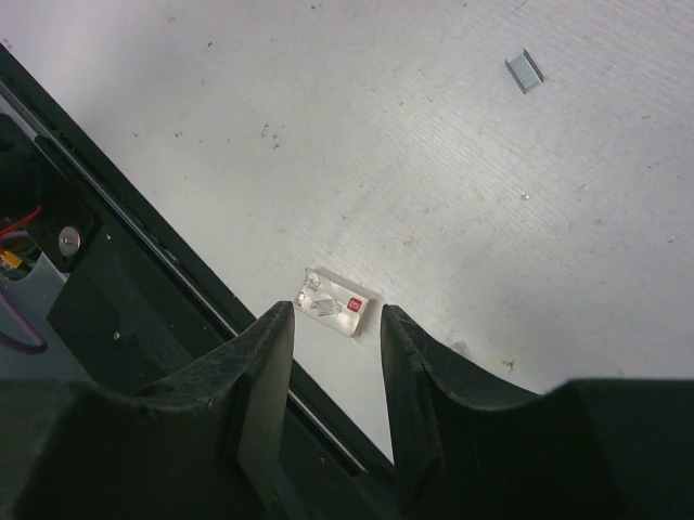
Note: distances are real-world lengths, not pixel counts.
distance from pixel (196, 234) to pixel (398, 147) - 18.4 cm
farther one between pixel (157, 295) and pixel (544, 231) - pixel (157, 295)
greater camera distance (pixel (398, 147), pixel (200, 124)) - pixel (200, 124)
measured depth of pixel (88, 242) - 40.7 cm
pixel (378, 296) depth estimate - 29.9 cm
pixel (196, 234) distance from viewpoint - 36.1 cm
